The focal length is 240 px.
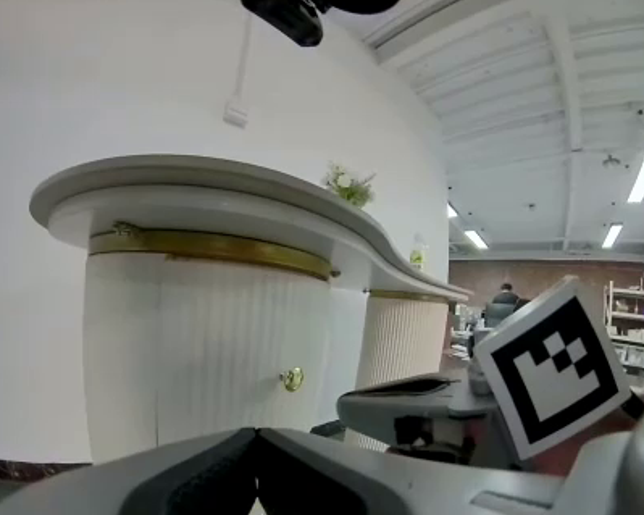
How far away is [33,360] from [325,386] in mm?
1129

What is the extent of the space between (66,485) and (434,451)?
0.642 ft

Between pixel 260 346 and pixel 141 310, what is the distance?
0.411 feet

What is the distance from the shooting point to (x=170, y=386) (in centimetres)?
17.7

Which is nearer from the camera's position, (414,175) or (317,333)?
(317,333)

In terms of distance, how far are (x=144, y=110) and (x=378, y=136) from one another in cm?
123.5

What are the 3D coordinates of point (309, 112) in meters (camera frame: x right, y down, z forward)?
(-0.033, -0.667, 1.093)

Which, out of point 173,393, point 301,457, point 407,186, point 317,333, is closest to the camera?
point 301,457

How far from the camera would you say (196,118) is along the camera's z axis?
2.394ft

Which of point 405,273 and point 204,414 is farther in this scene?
point 405,273

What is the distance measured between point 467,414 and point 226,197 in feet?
0.67

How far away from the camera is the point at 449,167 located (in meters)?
3.21

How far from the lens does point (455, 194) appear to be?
3.90m

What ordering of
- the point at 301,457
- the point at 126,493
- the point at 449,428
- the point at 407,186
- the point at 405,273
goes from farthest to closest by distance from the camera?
the point at 407,186
the point at 405,273
the point at 449,428
the point at 301,457
the point at 126,493

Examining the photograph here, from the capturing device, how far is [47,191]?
0.405 feet

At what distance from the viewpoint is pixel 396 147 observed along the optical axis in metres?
1.60

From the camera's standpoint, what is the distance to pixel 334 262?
343mm

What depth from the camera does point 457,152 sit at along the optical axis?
2.89 m

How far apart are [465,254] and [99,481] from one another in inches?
275.09

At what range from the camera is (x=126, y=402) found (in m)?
0.17

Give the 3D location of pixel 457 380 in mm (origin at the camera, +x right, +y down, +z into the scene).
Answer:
(105, 84, 163)

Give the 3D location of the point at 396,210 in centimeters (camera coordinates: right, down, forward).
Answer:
(44.1, -28.1, 150.5)

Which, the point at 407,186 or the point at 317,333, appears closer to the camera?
the point at 317,333
